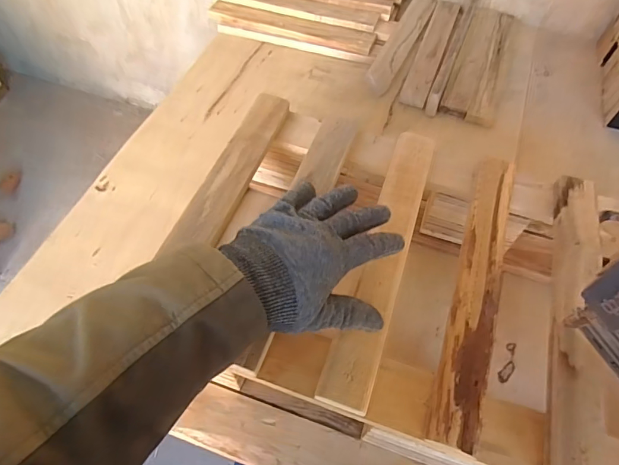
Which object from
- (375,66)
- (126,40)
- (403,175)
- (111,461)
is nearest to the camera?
(111,461)

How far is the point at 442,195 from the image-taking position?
543 millimetres

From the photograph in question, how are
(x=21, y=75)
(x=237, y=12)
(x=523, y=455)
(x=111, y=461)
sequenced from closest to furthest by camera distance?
(x=111, y=461), (x=523, y=455), (x=237, y=12), (x=21, y=75)

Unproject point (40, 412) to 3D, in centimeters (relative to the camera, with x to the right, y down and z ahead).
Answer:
(-14.4, 9.7, 22.6)

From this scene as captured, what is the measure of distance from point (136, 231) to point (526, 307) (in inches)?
21.94

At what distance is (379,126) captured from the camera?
74.3 cm

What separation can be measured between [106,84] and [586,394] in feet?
5.66

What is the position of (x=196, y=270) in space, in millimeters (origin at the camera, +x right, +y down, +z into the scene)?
(-78, 27, 292)

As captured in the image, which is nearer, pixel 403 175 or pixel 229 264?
pixel 229 264

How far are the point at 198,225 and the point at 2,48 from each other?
70.01 inches

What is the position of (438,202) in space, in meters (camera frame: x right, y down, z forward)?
(0.168, -0.039, 0.549)

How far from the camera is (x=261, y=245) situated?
342mm

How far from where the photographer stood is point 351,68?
2.717 ft

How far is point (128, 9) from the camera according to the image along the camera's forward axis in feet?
4.17

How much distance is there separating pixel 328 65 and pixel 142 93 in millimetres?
967

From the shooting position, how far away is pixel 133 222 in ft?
2.00

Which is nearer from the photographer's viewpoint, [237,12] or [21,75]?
[237,12]

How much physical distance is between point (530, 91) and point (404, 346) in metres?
0.59

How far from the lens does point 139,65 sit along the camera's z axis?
4.712 feet

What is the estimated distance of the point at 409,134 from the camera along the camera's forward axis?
54.4 centimetres

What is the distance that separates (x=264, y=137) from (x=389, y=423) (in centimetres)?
35.5

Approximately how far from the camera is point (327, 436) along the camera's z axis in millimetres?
456
